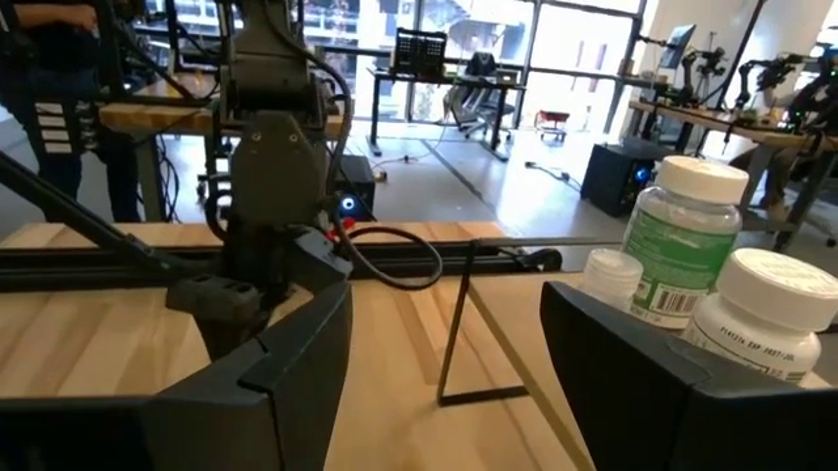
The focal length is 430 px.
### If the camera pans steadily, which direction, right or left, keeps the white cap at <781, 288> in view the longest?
right

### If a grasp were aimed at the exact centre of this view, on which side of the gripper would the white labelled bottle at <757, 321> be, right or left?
right

